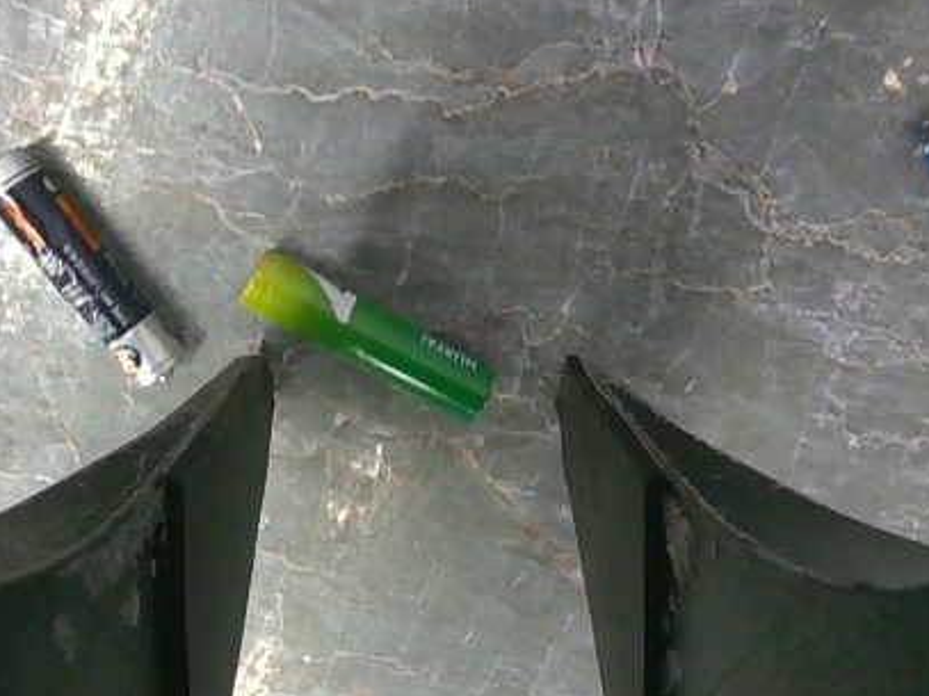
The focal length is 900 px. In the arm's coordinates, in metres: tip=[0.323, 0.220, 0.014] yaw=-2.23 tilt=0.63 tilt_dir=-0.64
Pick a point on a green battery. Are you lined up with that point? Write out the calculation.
Green battery: pixel (288, 295)
Spot straight below the gripper: (411, 377)
Offset right in the picture ≈ -0.019 m
Offset up in the picture ≈ 0.016 m
Picture right, in the arm's axes = (cos(yaw), sin(yaw)) = (cos(-2.23), sin(-2.23)) = (-0.612, -0.790)
Picture up, in the arm's axes = (-sin(yaw), cos(yaw)) = (0.790, -0.612)
Move = offset right × picture right + offset up × picture up = -0.019 × (-0.612, -0.790) + 0.016 × (0.790, -0.612) = (0.024, 0.005) m
New position = tip + move = (0.323, 0.220) + (0.024, 0.005) = (0.347, 0.225) m
Length of the move = √(0.024² + 0.005²) = 0.025 m
Lined up (within 0.02 m)? 0.025 ≥ 0.02, so no
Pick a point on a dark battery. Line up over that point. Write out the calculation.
Dark battery: pixel (26, 197)
Spot straight below the gripper: (411, 377)
Offset right in the picture ≈ -0.058 m
Offset up in the picture ≈ 0.032 m
Picture right, in the arm's axes = (cos(yaw), sin(yaw)) = (cos(-2.23), sin(-2.23)) = (-0.612, -0.790)
Picture up, in the arm's axes = (-sin(yaw), cos(yaw)) = (0.790, -0.612)
Move = offset right × picture right + offset up × picture up = -0.058 × (-0.612, -0.790) + 0.032 × (0.790, -0.612) = (0.061, 0.026) m
New position = tip + move = (0.323, 0.220) + (0.061, 0.026) = (0.384, 0.246) m
Length of the move = √(0.061² + 0.026²) = 0.066 m
Lined up already (within 0.02 m)? 0.066 ≥ 0.02, so no
